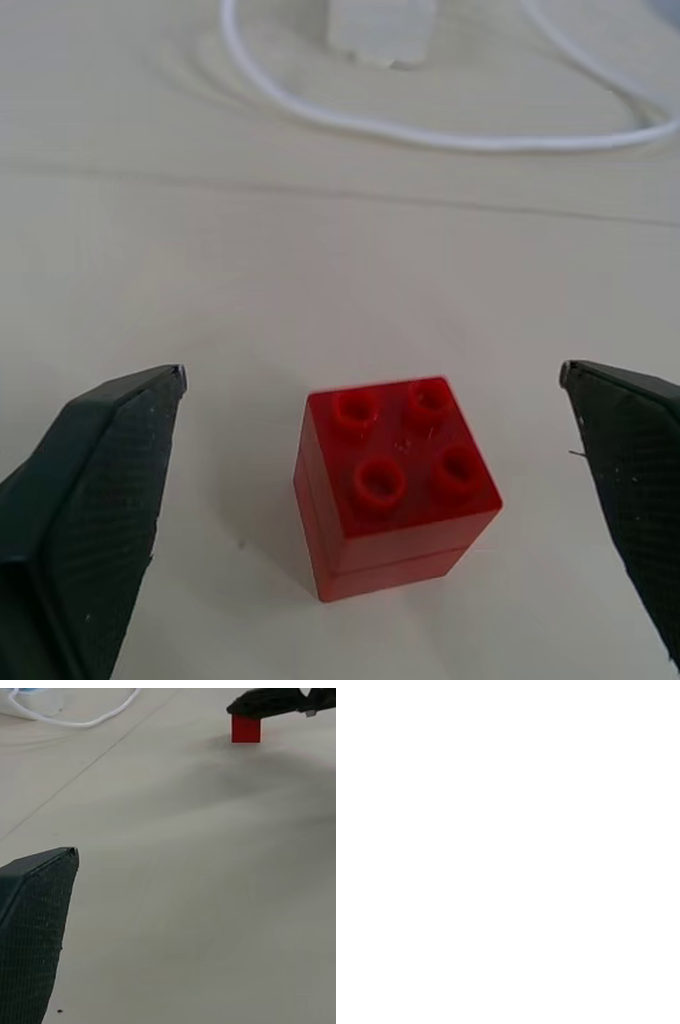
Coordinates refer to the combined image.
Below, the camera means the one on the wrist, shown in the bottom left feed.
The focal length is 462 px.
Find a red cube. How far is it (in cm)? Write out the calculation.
Location: (245, 730)
Opposite edges: (231, 729), (261, 729)
Apparent span = 261 − 231 = 30 px
Real span ≈ 3.2 cm
Distance from the camera = focal length × real span / apparent span = 462 × 3.2 / 30 = 49.3 cm
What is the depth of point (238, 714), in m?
0.49
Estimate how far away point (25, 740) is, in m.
0.56
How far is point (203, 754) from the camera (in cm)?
49.0
